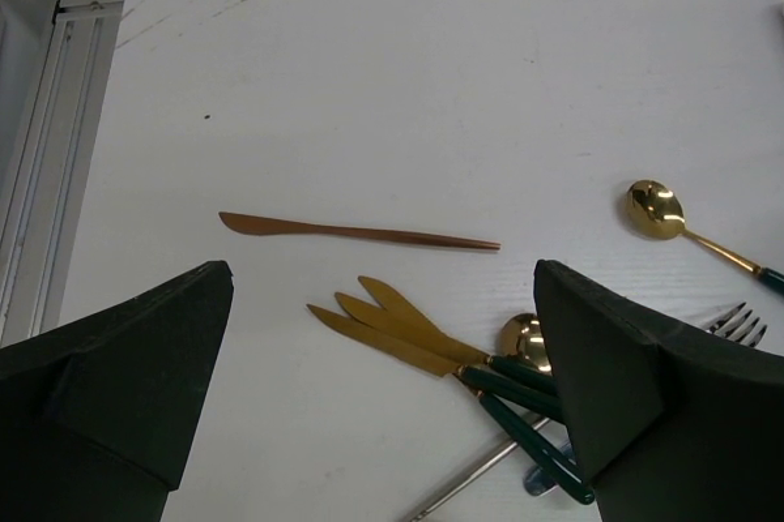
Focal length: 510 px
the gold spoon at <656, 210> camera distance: 352 mm
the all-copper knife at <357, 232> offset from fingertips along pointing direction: 146 mm
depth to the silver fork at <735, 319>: 335 mm
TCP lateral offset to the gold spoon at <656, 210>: 185 mm to the right
